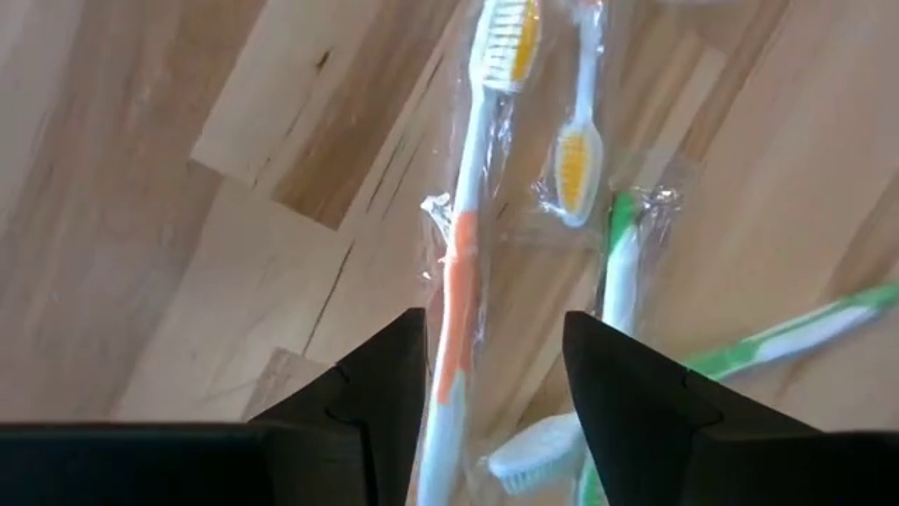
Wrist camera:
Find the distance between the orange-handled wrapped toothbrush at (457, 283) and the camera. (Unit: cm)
14.1 centimeters.

